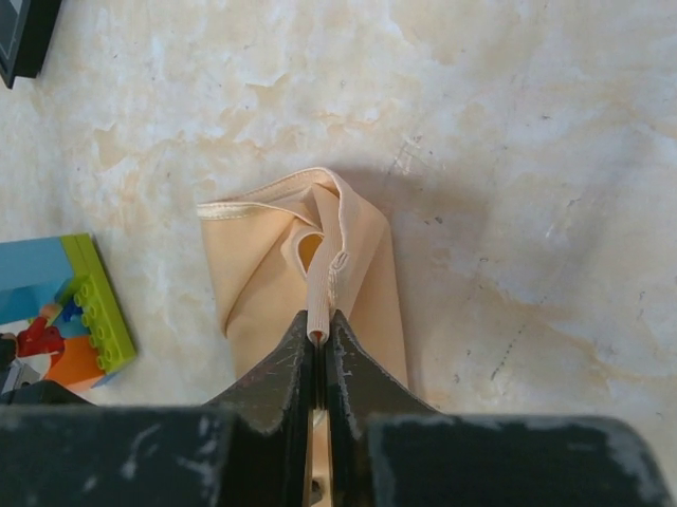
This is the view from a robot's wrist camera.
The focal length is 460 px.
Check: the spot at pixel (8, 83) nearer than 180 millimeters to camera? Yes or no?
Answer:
no
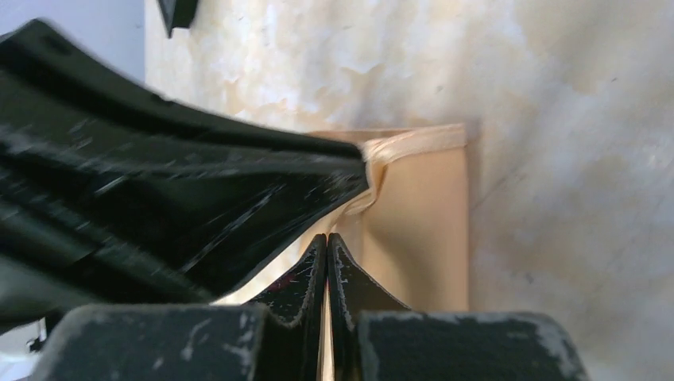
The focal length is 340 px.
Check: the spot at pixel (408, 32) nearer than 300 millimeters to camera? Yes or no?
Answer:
yes
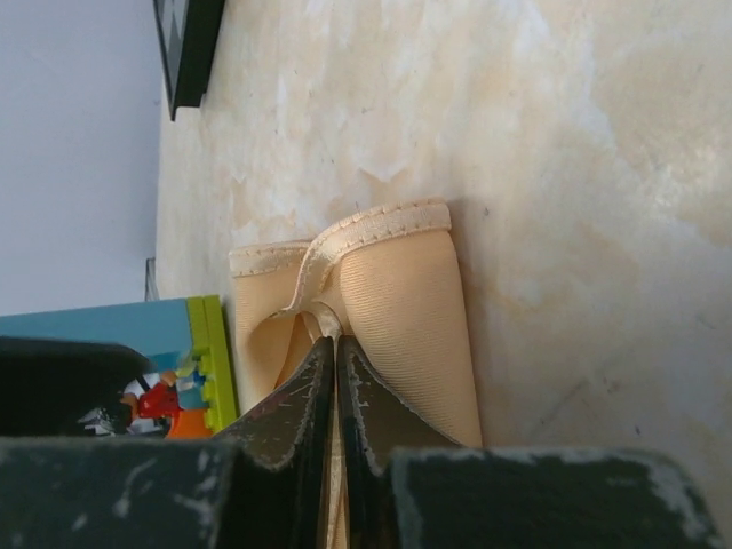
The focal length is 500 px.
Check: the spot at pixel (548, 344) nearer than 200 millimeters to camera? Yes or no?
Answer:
yes
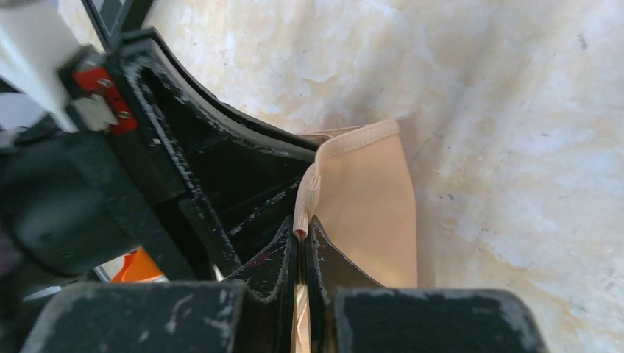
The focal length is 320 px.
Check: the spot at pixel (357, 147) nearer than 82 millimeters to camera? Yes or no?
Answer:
no
